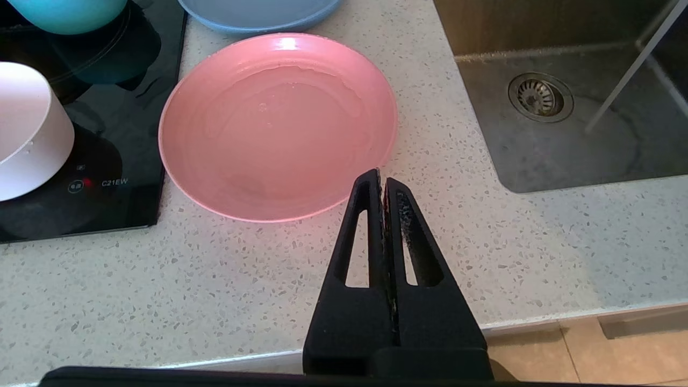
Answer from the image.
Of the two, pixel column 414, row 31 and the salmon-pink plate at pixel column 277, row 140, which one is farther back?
pixel column 414, row 31
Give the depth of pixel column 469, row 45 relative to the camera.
0.650 m
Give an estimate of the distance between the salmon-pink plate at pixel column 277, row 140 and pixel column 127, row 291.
0.173 m
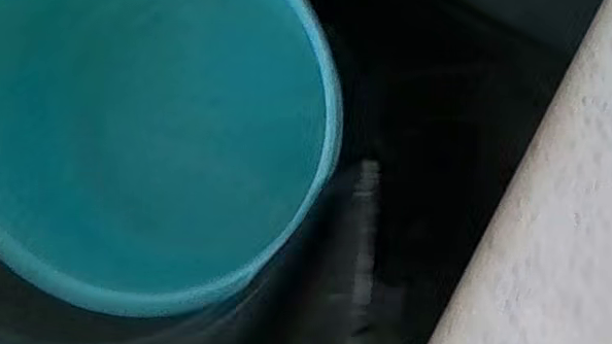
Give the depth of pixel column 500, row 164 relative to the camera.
0.240 m
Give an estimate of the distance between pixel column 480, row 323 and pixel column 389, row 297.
0.036 m
